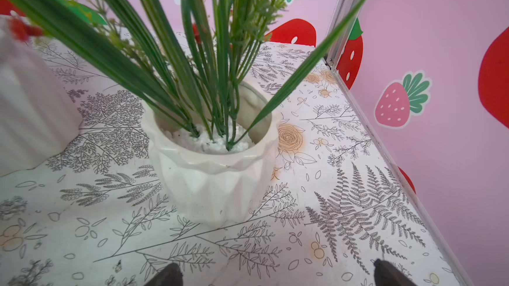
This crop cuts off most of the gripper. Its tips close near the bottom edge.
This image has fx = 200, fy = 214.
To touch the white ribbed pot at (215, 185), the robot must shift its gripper 37 mm left, 25 mm up and 35 mm forward.
